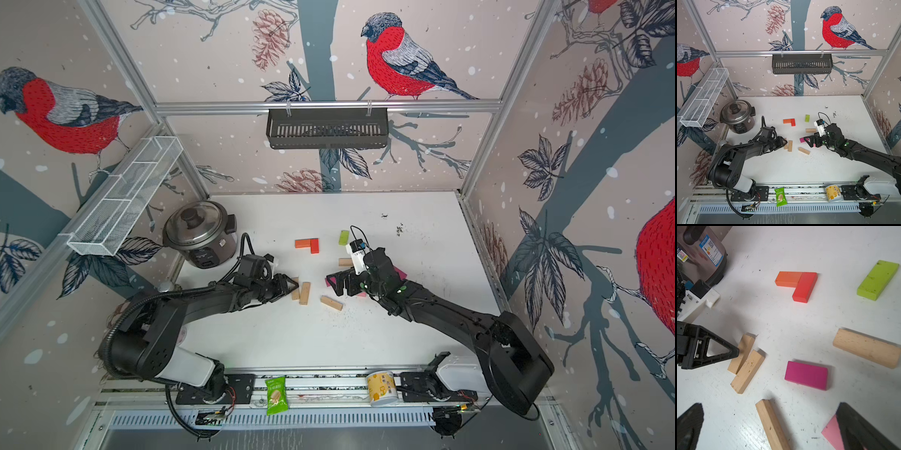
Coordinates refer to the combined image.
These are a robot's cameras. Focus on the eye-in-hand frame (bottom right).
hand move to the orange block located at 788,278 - 3.8 cm right, 5.2 cm up and 25.6 cm forward.
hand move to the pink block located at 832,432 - 7.4 cm right, 8.7 cm down and 3.4 cm forward.
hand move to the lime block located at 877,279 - 16.7 cm right, 6.1 cm up and 16.5 cm forward.
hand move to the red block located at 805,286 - 6.8 cm right, 4.2 cm up and 21.8 cm forward.
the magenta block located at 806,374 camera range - 20.4 cm.
